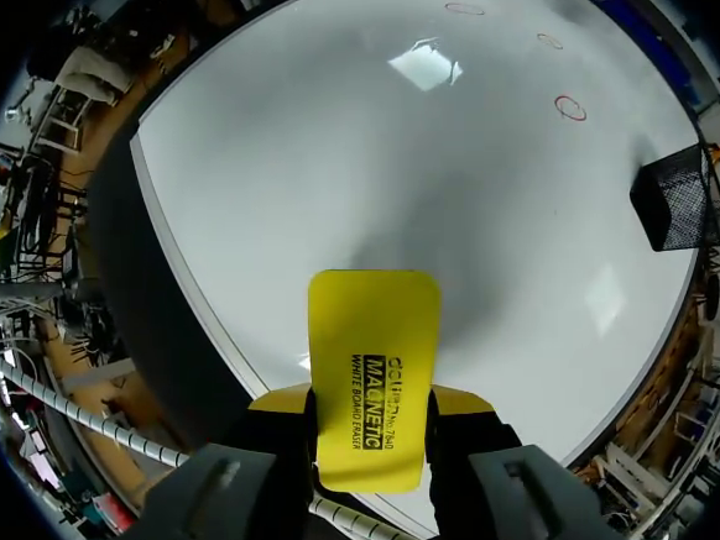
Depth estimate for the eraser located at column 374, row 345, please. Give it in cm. 8.9
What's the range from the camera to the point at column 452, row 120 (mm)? 156
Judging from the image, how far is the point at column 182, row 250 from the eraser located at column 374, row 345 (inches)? 7.0
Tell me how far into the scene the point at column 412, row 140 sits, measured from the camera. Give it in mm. 159
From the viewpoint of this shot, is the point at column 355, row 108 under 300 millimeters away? yes
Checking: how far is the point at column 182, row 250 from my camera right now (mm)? 176
